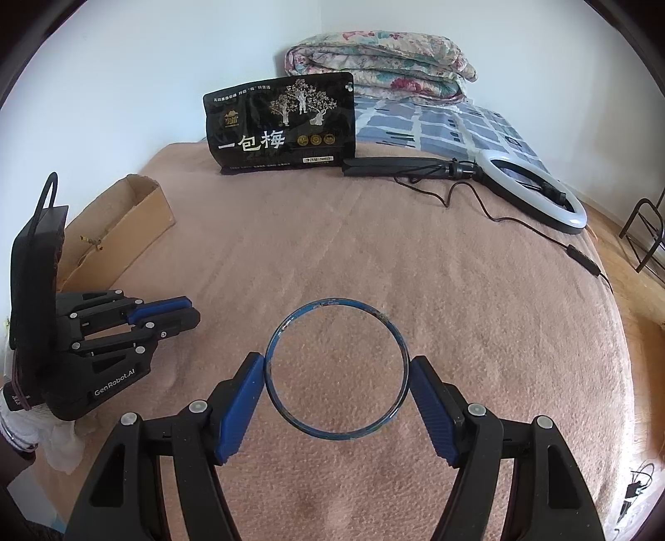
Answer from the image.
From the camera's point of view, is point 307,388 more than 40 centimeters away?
No.
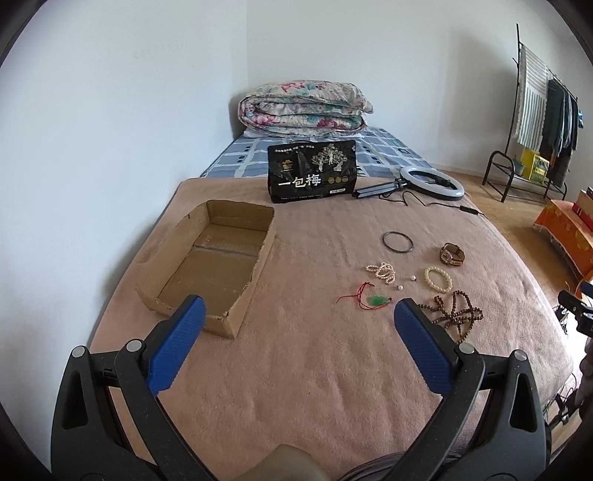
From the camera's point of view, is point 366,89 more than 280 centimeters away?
No.
